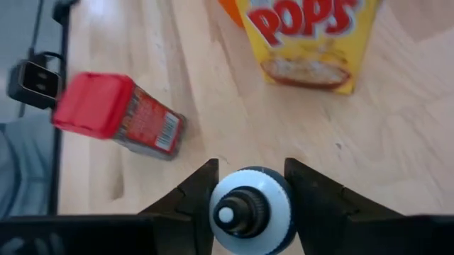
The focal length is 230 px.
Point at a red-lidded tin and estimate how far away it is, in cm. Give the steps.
Pixel: (106, 110)
Endpoints: (113, 139), (132, 80)
Size in the image = √((132 - 113)² + (139 - 80)²) = 62 px
Physical size ≈ 4.2 cm
Depth = focal length × physical size / size in the image = 230 × 4.2 / 62 = 15.6 cm
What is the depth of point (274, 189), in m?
0.078
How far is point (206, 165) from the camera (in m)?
0.097
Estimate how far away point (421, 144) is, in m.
0.156
